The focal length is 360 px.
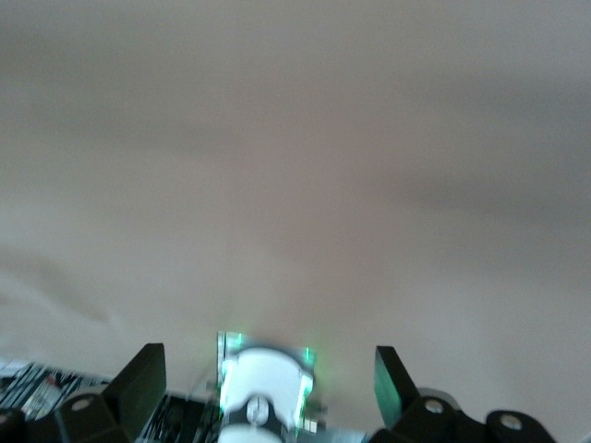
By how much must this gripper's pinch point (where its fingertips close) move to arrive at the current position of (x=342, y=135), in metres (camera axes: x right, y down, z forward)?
(0.064, -0.165, 0.267)

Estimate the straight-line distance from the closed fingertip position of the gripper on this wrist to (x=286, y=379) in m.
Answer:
0.56

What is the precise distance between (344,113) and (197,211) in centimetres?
25.7

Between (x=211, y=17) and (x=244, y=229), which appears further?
(x=244, y=229)

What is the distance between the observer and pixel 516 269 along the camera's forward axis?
1.654 ft

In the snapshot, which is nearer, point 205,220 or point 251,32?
point 251,32

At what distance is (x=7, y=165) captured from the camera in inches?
20.80

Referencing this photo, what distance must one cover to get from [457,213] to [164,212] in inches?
16.37

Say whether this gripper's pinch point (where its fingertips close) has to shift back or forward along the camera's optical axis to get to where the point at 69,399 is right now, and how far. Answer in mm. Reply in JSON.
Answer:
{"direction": "back", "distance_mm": 57}

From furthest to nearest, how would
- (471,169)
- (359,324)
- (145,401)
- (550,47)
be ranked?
1. (359,324)
2. (471,169)
3. (550,47)
4. (145,401)

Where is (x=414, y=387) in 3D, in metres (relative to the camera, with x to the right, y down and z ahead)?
(0.038, 0.054, 0.116)

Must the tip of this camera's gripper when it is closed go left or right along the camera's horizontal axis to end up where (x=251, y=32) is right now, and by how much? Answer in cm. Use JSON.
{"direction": "left", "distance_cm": 3.9}

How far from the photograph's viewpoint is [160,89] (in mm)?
429

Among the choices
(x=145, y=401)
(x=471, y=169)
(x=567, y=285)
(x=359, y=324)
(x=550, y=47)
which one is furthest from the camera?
(x=359, y=324)

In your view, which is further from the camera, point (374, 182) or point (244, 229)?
point (244, 229)

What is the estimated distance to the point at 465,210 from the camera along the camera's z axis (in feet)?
1.52

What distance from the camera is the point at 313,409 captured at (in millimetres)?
797

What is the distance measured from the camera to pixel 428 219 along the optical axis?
0.48 m

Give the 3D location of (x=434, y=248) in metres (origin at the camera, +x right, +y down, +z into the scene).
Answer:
(0.193, 0.037, 0.505)

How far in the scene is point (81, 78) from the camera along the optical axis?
43.6 centimetres

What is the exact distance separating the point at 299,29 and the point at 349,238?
277 mm

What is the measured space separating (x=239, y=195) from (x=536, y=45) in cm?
37.7

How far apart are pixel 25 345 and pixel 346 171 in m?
0.86

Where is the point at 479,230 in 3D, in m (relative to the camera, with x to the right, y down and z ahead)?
(0.244, 0.010, 0.477)

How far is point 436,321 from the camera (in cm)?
58.6

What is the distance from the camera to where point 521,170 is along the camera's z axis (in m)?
0.42

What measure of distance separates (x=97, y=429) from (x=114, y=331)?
29.22 inches
